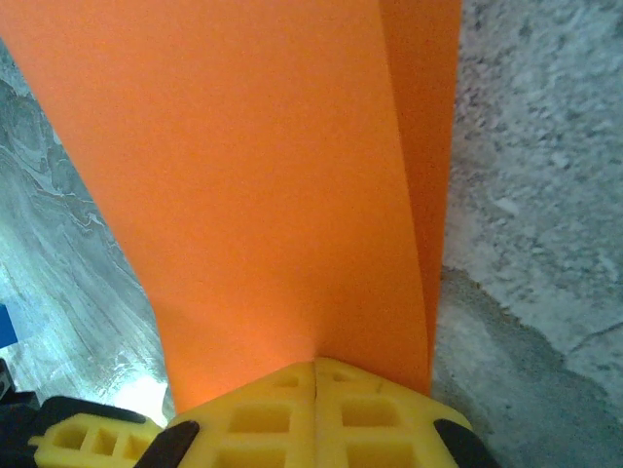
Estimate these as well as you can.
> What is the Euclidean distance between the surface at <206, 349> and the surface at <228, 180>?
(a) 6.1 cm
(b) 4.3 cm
a
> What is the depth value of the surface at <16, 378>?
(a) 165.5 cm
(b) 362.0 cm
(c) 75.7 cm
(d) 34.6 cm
d
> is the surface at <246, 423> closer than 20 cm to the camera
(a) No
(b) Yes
b
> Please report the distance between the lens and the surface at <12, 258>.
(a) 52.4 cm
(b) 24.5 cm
b
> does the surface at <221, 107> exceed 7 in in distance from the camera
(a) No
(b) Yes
a
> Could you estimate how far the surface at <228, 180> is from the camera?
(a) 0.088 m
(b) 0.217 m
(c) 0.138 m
a
